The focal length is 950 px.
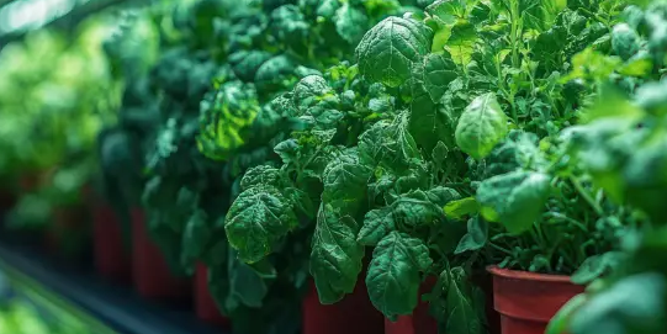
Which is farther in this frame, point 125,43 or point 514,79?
point 125,43

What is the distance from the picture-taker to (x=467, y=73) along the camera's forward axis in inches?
37.5

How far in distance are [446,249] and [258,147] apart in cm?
38

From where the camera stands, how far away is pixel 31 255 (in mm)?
2513

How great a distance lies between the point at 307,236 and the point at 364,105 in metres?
0.25

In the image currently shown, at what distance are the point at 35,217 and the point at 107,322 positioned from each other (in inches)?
38.5

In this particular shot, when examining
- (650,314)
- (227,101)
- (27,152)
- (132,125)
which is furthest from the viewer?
(27,152)

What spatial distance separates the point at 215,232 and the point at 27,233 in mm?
1543

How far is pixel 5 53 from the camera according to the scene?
3627mm

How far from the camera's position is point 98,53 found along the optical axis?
8.55 ft

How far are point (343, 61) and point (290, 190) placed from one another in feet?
0.80

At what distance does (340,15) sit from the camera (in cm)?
119

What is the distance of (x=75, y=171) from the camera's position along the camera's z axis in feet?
7.73

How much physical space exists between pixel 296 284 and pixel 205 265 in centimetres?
33

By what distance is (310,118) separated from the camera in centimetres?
105

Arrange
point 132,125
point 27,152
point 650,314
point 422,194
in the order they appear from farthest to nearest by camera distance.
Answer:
point 27,152 → point 132,125 → point 422,194 → point 650,314

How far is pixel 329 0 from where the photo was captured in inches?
47.4

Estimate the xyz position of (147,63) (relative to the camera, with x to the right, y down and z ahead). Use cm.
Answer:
(-35, -19, 179)

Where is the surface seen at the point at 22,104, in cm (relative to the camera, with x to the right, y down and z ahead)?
(-98, -20, 306)

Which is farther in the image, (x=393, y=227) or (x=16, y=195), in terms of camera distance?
(x=16, y=195)

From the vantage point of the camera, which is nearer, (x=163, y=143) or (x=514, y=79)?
(x=514, y=79)

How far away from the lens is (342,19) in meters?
1.18

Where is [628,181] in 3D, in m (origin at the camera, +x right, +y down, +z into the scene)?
(0.18, 0.01, 0.57)
